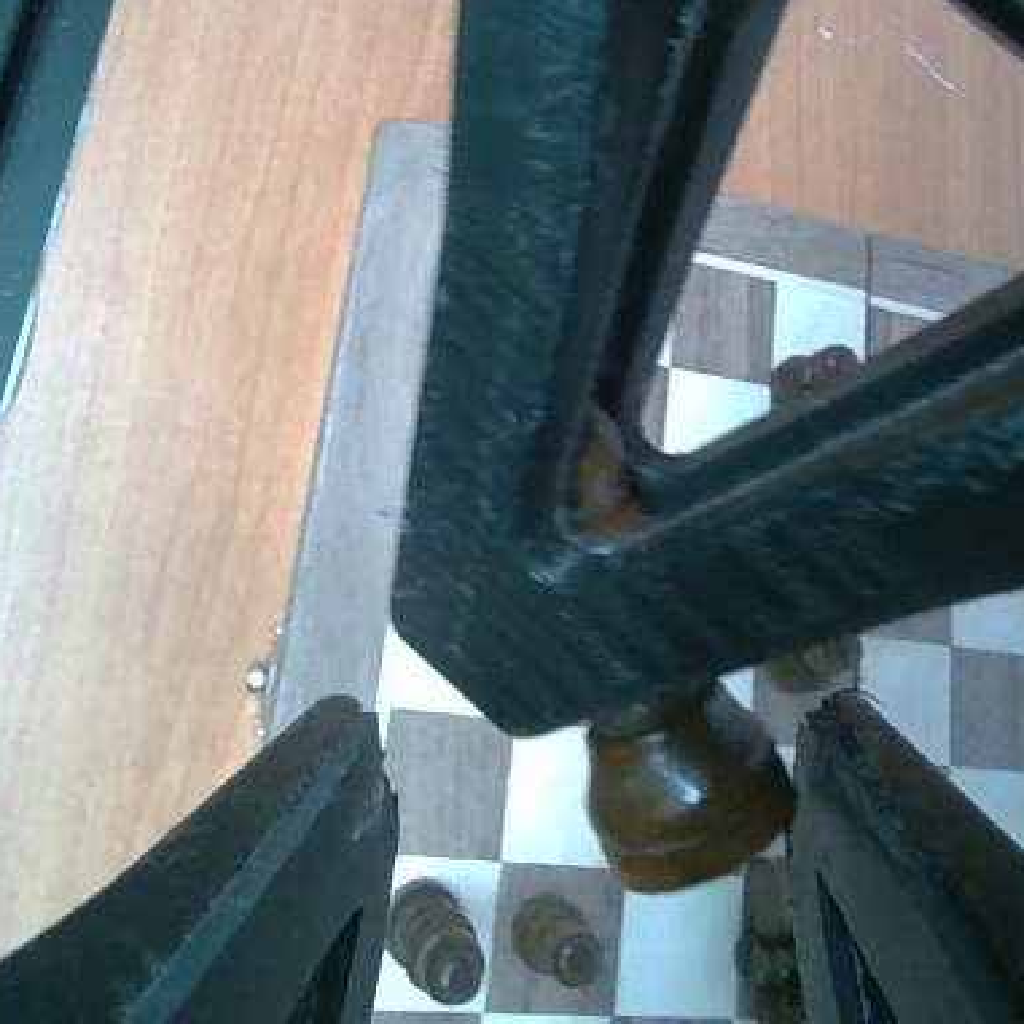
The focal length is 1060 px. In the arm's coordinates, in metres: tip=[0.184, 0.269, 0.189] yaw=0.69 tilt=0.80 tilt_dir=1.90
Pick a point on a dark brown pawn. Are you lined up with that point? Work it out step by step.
Dark brown pawn: pixel (431, 936)
Where the gripper would land, going straight down: (590, 750)
Gap right in the image: about 0.012 m (measured in the arm's xy plane; from this camera angle, the point appears left of the landing spot)
Gap up in the image: about -0.041 m
Image right, in the arm's axes = (cos(yaw), sin(yaw)) = (cos(0.69), sin(0.69)) = (0.771, 0.637)
Image up, in the arm's axes = (-sin(yaw), cos(yaw)) = (-0.637, 0.771)
Move = gap right * image right + gap up * image up = 0.012 * (0.771, 0.637) + (-0.041) * (-0.637, 0.771) = (0.035, -0.024) m
New position = tip + move = (0.184, 0.269) + (0.035, -0.024) = (0.219, 0.245) m
Distance to move = sqrt(0.035^2 + (-0.024)^2) = 0.042 m
Lined up (within 0.02 m)? 0.042 >= 0.02, so no
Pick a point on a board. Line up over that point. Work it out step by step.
Board: pixel (968, 681)
Where the gripper would land, going straight down: (590, 750)
Gap right in the image: about 0.161 m
Gap up in the image: about 0.008 m
Image right, in the arm's axes = (cos(yaw), sin(yaw)) = (cos(0.69), sin(0.69)) = (0.771, 0.637)
Image up, in the arm's axes = (-sin(yaw), cos(yaw)) = (-0.637, 0.771)
Move = gap right * image right + gap up * image up = 0.161 * (0.771, 0.637) + 0.008 * (-0.637, 0.771) = (0.119, 0.109) m
New position = tip + move = (0.184, 0.269) + (0.119, 0.109) = (0.303, 0.378) m
Distance to move = sqrt(0.119^2 + 0.109^2) = 0.161 m
Lined up before the move (within 0.02 m)? 0.161 >= 0.02, so no
